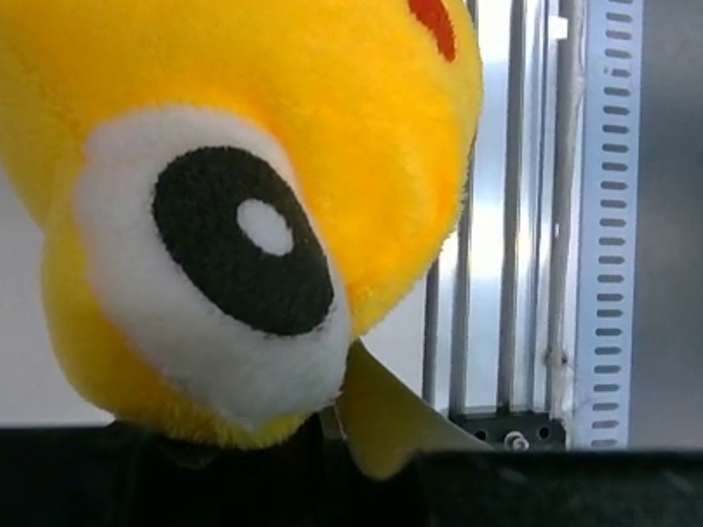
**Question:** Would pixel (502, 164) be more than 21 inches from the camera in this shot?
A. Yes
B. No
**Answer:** B

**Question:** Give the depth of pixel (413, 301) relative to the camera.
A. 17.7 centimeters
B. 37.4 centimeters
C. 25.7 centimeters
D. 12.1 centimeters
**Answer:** B

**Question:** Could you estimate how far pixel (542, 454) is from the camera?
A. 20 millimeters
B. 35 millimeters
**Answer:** B

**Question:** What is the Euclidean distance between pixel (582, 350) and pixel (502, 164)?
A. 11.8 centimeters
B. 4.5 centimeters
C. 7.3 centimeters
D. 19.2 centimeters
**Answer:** A

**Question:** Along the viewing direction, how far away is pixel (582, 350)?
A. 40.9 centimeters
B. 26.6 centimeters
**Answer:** A

